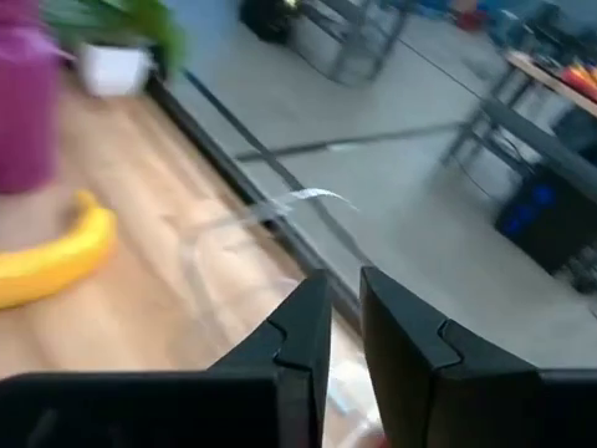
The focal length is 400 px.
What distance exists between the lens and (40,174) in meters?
0.374

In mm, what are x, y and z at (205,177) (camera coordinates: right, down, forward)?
(-109, -55, 484)

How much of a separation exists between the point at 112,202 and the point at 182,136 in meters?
0.155

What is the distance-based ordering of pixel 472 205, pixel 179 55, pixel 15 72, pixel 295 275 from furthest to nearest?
1. pixel 472 205
2. pixel 179 55
3. pixel 295 275
4. pixel 15 72

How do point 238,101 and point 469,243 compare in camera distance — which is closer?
point 469,243

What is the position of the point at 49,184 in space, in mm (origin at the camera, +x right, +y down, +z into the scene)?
(-236, -37, 391)

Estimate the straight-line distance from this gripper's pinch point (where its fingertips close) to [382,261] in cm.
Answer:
182.6

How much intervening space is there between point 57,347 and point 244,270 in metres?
0.167

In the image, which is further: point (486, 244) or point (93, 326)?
point (486, 244)

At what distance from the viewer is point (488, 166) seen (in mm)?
3128

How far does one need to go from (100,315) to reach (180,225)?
0.124 meters

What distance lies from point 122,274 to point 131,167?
0.147 m

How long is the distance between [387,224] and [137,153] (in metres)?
1.781

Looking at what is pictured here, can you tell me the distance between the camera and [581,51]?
2.536 metres

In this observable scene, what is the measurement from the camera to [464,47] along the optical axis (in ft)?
16.450

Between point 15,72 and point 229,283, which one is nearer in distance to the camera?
point 15,72

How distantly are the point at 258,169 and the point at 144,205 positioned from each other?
1.629 meters

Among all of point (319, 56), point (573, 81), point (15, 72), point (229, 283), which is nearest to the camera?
point (15, 72)

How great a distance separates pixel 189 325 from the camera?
34.0 centimetres

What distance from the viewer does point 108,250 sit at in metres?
0.363

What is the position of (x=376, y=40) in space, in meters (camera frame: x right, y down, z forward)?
(0.683, -1.607, 3.493)

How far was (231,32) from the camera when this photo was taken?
321.3cm

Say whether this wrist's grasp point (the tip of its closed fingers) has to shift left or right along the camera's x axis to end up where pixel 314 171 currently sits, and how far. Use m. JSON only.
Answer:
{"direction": "right", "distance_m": 0.072}

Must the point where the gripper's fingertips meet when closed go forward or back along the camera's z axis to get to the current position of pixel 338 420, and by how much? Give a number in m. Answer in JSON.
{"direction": "forward", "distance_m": 0.218}

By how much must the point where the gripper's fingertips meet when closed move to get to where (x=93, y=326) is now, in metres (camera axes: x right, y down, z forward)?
(-0.169, 0.060, 0.202)

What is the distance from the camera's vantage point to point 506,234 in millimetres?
2470

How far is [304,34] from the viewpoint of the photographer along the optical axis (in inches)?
136.18
